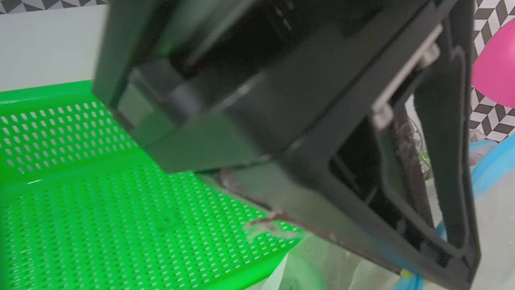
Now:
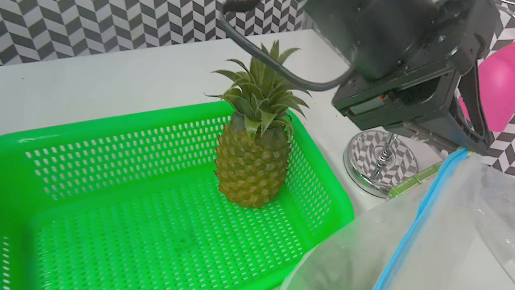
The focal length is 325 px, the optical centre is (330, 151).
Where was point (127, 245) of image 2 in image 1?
[106, 223]
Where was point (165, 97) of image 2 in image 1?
hidden
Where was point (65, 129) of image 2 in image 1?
[27, 94]
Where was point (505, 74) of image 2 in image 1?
out of view
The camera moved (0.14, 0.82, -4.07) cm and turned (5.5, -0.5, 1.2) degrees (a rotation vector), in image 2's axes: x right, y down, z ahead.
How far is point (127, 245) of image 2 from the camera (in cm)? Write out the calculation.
Same point in image 1: (106, 223)
Lens distortion: small, but non-square pixels can throw off triangulation
Depth ≈ 39.9 cm
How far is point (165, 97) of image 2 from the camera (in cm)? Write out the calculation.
Same point in image 1: hidden, so can't triangulate
Depth ≈ 58.4 cm
